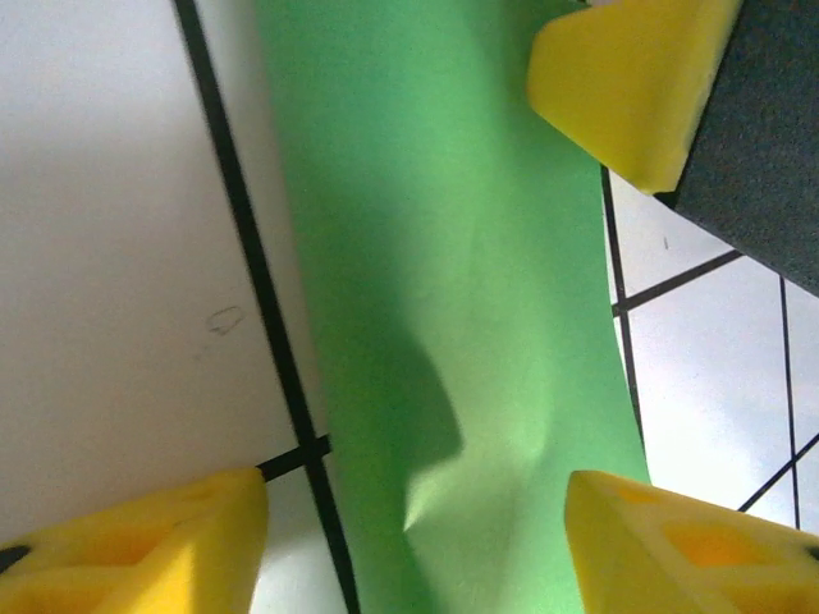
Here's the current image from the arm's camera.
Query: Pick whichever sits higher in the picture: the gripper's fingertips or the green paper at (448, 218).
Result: the green paper at (448, 218)
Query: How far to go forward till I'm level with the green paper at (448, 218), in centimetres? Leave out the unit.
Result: 4.2
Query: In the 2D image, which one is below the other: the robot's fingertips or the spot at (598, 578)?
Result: the spot at (598, 578)
